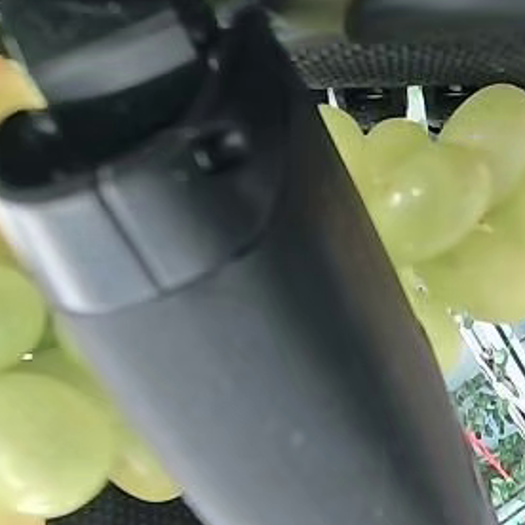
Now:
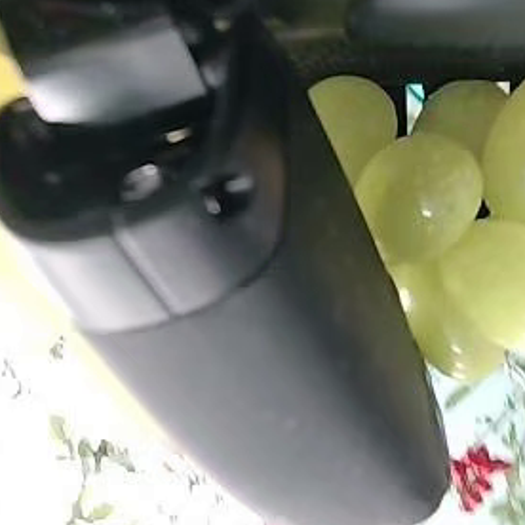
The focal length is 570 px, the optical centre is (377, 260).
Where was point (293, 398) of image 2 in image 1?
moved
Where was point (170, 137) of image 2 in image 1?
moved
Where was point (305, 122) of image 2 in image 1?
on the gripper
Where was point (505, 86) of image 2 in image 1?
out of view
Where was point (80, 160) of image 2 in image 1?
on the gripper
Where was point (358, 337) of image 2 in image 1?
on the gripper
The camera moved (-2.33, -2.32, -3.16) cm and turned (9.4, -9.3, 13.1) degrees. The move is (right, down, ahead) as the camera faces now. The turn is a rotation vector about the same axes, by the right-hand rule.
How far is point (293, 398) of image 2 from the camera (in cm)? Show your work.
Match in image 1: it moved, so can't triangulate
Depth ~ 7.1 cm
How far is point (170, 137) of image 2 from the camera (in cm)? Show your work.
Match in image 1: it moved, so can't triangulate
Depth ~ 5.7 cm
